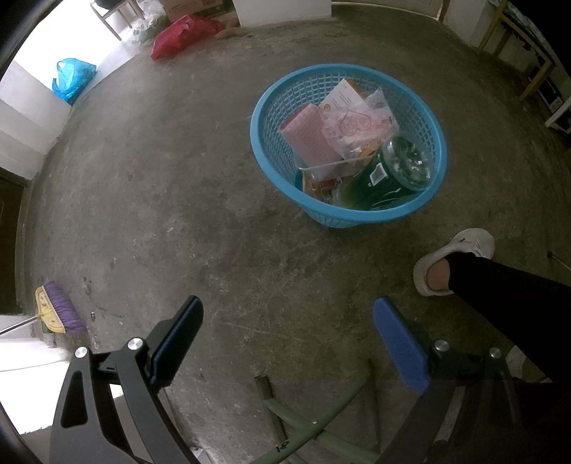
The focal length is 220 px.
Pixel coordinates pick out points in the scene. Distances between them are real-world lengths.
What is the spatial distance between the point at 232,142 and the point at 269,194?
177 mm

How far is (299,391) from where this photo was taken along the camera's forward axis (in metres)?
0.388

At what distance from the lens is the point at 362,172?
25.9cm

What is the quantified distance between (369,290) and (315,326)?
0.419 ft

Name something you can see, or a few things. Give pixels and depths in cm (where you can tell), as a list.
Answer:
- broom (57, 309)
- green bottle (378, 182): 23.2 cm
- concrete floor (178, 200): 48.6 cm
- pink packet (311, 139): 29.4 cm
- blue basket (275, 157)

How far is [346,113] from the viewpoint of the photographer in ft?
0.814

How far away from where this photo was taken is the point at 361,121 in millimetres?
240

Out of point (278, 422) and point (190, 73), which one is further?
point (190, 73)

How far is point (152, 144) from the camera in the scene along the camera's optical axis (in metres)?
0.533

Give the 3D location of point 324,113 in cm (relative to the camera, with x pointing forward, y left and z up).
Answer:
(28.8, -5.8, 19.3)

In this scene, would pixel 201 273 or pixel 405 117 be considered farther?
pixel 201 273

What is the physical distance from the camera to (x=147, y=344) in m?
0.069

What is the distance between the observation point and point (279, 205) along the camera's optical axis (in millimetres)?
452

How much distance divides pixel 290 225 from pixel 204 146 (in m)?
0.310

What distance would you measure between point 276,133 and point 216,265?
0.290 metres

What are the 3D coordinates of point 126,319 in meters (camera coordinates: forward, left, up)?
(0.458, 0.433, -0.209)

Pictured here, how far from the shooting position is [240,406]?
39.6 cm

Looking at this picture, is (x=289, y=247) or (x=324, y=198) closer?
(x=324, y=198)
